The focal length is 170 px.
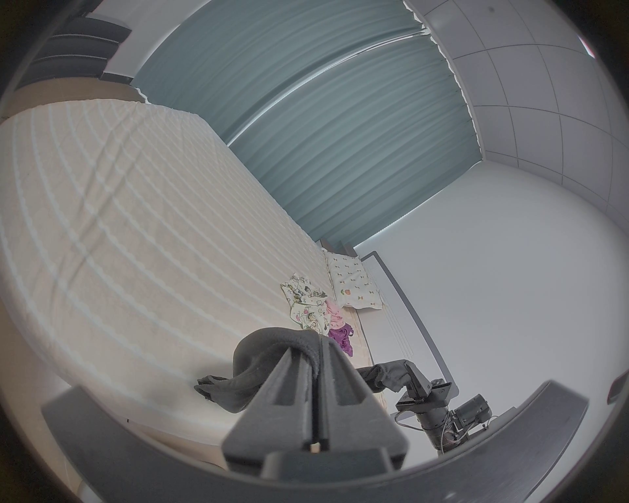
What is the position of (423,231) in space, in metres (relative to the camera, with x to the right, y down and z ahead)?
(1.141, -0.217, 1.580)

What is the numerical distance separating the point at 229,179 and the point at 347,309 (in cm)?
123.4

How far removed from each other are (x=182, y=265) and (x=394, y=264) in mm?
1620

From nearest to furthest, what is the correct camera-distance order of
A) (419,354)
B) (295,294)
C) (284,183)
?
(295,294), (419,354), (284,183)

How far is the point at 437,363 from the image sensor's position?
775mm

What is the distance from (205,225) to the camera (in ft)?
1.724

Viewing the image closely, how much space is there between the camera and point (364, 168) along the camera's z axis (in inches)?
63.69

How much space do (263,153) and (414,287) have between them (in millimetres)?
1806

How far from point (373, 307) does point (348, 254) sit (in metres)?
0.768

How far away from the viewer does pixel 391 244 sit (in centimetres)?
174.4

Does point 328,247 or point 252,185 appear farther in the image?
point 328,247

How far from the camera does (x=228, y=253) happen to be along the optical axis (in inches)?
21.87

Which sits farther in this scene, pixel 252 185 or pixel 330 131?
pixel 330 131

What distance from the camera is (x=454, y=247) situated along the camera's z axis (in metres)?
1.223

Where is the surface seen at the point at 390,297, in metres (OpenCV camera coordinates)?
(0.635, 0.381, 1.311)

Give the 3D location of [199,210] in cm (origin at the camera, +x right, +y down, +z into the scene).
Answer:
(-40.8, -14.8, 52.9)

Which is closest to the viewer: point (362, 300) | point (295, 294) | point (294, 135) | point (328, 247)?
point (295, 294)

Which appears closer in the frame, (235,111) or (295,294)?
(295,294)

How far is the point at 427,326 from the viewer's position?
0.981 m

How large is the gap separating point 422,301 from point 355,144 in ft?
5.018

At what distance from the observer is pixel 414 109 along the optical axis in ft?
4.177

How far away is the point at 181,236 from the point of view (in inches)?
16.19

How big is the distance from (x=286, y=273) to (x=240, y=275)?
0.323m
